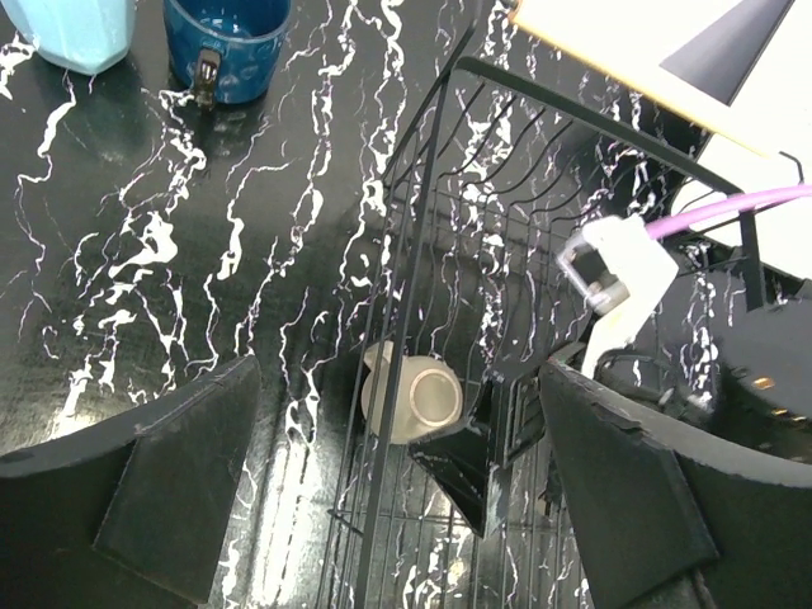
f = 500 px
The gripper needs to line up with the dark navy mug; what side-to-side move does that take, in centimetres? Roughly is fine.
left: 13 cm
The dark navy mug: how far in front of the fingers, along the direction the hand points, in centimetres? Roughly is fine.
around 28 cm
